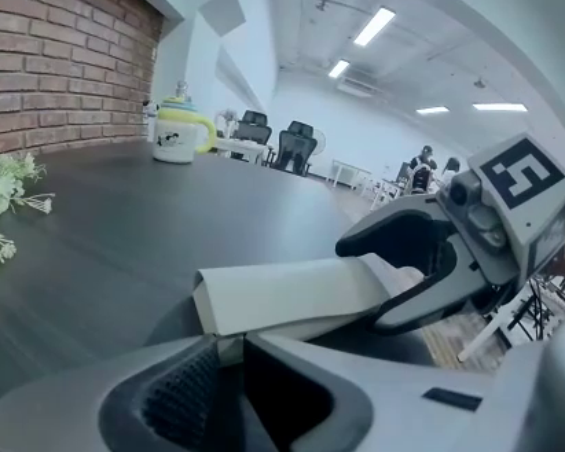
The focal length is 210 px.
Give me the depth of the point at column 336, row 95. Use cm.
516.7 centimetres
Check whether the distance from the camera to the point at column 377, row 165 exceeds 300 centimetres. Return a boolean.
true
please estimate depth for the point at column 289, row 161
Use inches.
113.1 inches
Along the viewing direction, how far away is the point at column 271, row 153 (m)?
3.123 metres
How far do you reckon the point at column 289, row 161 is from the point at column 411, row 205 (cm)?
281.1 centimetres
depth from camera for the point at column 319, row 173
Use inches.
231.2 inches
